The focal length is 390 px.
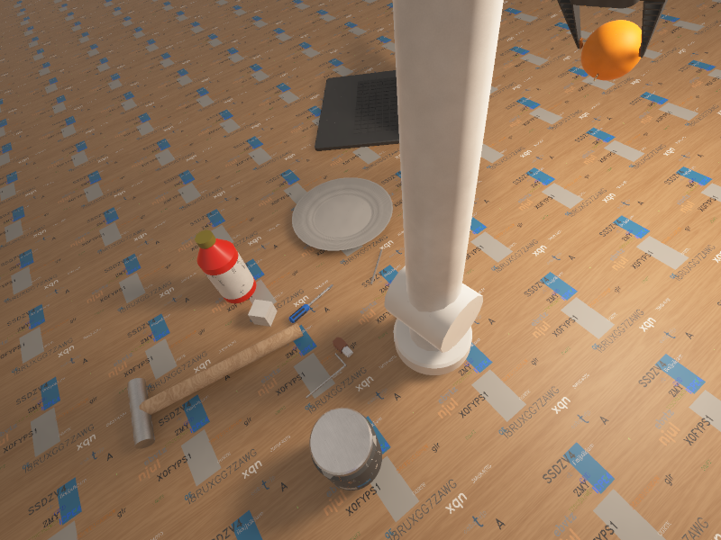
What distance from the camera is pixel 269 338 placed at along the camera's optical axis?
2.137 feet

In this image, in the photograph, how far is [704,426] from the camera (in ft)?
1.676

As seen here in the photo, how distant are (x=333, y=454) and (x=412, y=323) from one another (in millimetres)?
190

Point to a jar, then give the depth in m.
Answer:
(345, 448), 0.457 m

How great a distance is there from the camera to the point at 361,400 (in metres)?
0.593

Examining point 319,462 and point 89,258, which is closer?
point 319,462

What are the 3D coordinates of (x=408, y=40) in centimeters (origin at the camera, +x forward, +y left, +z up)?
(25.6, -3.2, 15.2)

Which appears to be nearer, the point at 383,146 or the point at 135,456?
the point at 135,456

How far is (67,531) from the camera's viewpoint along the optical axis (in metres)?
0.540

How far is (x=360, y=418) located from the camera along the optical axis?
0.476 meters

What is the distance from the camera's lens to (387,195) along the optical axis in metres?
0.834

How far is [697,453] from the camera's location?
0.494 meters

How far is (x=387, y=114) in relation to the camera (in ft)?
3.371

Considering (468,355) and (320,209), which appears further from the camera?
(320,209)

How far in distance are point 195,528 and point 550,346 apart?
22.53 inches

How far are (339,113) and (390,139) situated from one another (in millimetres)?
197

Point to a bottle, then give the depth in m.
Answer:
[224,267], 0.659 m

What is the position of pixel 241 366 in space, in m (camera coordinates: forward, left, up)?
(0.642, 0.196, -0.161)

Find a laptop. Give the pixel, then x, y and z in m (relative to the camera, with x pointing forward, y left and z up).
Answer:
[359,112], at (1.054, 0.004, 0.430)

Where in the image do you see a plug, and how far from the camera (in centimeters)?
[342,346], 63.7 centimeters

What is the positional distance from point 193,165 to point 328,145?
0.370 m
